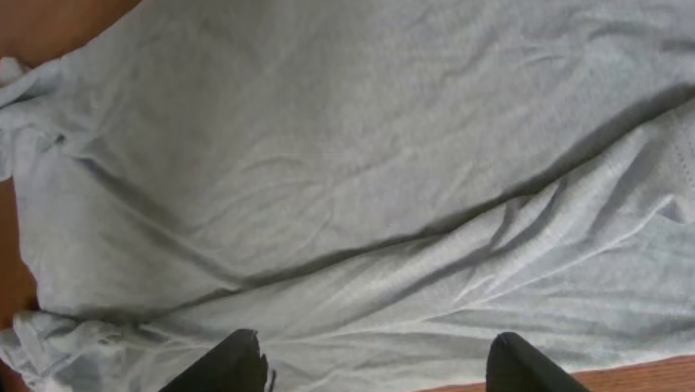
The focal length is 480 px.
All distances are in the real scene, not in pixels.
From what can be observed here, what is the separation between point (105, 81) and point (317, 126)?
21.0cm

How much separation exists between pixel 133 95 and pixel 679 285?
39.6 centimetres

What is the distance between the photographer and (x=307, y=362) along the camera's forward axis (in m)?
0.344

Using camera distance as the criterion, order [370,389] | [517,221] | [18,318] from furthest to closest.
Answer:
[18,318]
[370,389]
[517,221]

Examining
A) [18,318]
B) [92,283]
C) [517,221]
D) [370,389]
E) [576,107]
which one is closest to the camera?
[576,107]

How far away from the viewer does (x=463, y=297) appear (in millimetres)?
279

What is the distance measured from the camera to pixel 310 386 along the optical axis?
0.346 metres

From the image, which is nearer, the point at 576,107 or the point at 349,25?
the point at 576,107

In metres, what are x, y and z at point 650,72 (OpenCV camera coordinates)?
(0.146, -0.059, 0.217)

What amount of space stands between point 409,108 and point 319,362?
0.615 feet

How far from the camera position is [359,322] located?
0.318 meters

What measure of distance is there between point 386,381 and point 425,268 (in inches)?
3.34

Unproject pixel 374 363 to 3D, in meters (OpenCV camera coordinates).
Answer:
(0.018, 0.111, 0.317)

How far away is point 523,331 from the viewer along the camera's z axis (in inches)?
10.47

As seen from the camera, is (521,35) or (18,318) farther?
(18,318)

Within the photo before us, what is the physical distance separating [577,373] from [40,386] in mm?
508

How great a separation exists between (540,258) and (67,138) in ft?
1.329

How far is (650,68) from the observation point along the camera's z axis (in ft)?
0.712

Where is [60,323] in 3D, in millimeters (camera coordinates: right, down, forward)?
(-271, 121, 465)

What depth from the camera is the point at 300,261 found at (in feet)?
1.097

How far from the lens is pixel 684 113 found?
8.36 inches

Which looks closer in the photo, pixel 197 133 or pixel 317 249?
pixel 317 249

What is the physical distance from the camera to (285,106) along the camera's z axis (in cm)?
32.1
